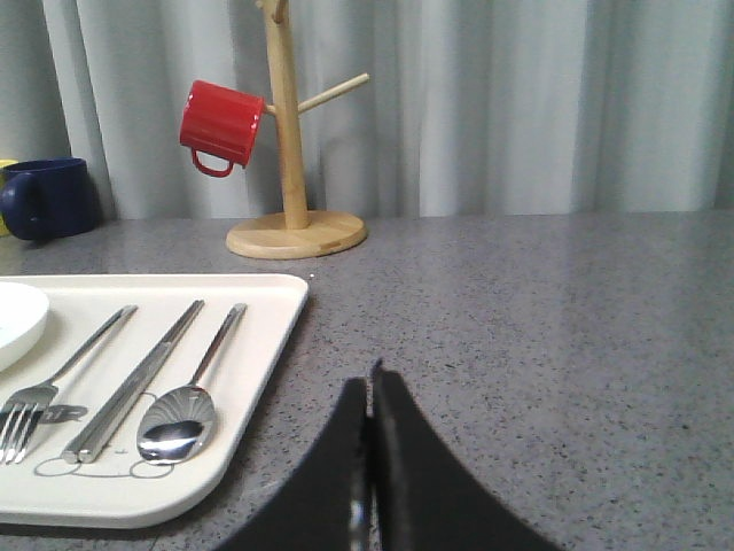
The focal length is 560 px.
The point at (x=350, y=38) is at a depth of 62.2 cm.
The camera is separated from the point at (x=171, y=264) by 54.7 cm.
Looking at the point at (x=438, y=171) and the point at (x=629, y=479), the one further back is the point at (x=438, y=171).
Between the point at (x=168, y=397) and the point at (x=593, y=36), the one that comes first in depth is the point at (x=168, y=397).
